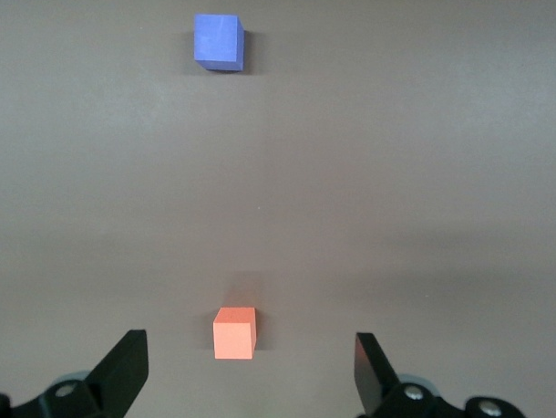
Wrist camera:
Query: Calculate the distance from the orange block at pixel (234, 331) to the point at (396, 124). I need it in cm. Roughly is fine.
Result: 41
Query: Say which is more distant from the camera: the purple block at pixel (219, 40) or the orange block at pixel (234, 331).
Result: orange block
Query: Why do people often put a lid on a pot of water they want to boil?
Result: A lid traps heat, so the water boils sooner.
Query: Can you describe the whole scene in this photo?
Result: A blue block and an orange block sit on a plain, smooth grey surface, with the blue one near the top and the orange one near the bottom. Two black gripper fingers reach in from the lower corners, on either side of the orange block.
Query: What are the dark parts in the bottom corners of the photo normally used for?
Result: They are normally used for gripping and picking up objects.
